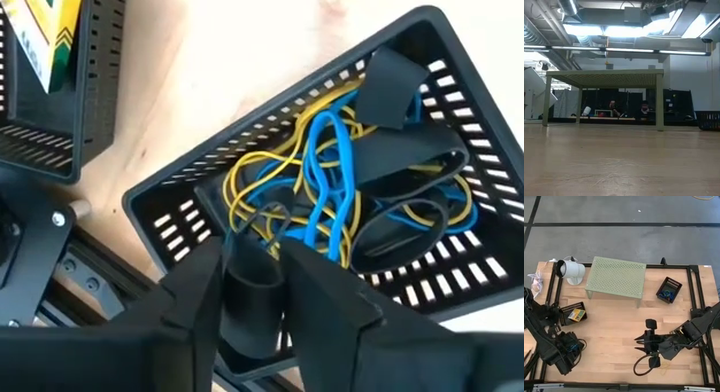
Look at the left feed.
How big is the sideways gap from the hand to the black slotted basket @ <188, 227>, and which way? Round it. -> Left: 1 inch.
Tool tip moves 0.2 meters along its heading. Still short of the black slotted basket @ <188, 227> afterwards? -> No.
